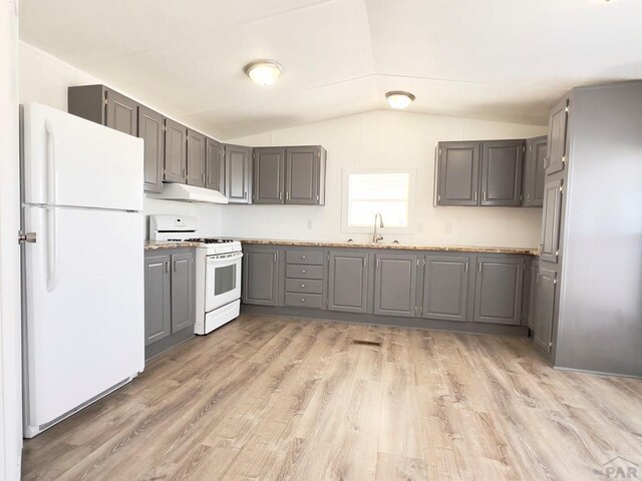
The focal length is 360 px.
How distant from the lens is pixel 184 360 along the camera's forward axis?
3.01 m

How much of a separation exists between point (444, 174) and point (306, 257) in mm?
1930

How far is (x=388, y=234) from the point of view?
15.5 ft

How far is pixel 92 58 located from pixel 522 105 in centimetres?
399

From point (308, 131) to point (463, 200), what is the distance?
2239 millimetres

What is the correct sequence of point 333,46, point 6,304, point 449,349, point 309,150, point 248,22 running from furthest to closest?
1. point 309,150
2. point 449,349
3. point 333,46
4. point 248,22
5. point 6,304

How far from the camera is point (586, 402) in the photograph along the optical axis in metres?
2.45

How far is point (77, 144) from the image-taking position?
6.38ft

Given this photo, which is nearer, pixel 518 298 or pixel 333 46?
pixel 333 46

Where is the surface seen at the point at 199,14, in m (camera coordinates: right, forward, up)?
(-0.80, 2.34, 1.48)

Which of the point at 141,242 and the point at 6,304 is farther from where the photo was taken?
the point at 141,242

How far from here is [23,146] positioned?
69.6 inches

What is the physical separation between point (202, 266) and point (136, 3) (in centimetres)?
223

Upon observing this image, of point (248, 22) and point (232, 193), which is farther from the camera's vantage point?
point (232, 193)

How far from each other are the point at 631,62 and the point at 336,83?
93.5 inches

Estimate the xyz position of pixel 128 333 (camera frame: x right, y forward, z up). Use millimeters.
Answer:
(-1282, 2385, -619)

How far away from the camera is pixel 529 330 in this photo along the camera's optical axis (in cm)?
395

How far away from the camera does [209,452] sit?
181 cm

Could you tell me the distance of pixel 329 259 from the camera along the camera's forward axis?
14.3ft

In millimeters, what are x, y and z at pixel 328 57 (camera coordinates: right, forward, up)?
(66, 3117, 1597)

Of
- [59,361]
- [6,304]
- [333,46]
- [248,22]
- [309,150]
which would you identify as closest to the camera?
[6,304]

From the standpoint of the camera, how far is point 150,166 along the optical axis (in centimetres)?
321

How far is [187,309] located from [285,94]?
94.8 inches
